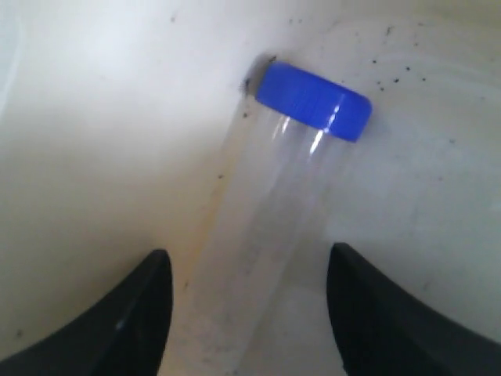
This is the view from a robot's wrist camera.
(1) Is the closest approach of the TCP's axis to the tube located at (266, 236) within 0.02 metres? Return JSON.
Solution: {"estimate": true}
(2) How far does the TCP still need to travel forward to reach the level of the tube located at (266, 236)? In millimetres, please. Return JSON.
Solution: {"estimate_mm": 15}
